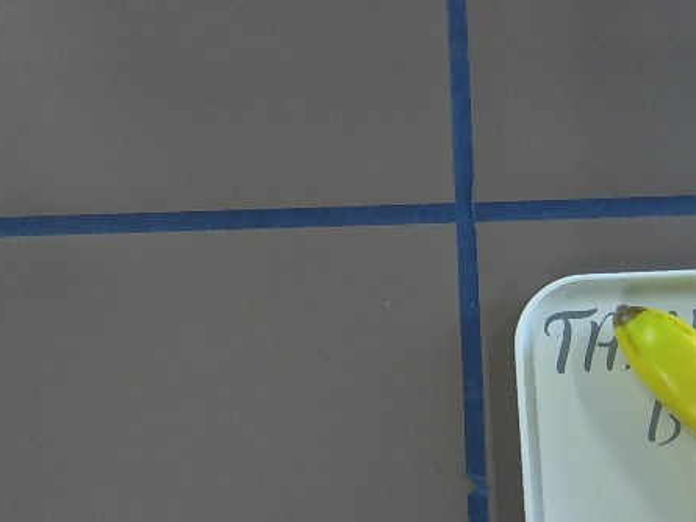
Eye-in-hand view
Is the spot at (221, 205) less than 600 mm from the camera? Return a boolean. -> true
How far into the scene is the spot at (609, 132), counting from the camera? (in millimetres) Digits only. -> 368
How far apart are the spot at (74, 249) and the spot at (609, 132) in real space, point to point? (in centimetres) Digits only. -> 27.7
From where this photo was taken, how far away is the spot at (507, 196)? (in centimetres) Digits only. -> 36.7
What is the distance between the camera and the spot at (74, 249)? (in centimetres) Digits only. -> 37.1
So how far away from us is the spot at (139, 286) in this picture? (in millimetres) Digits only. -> 369
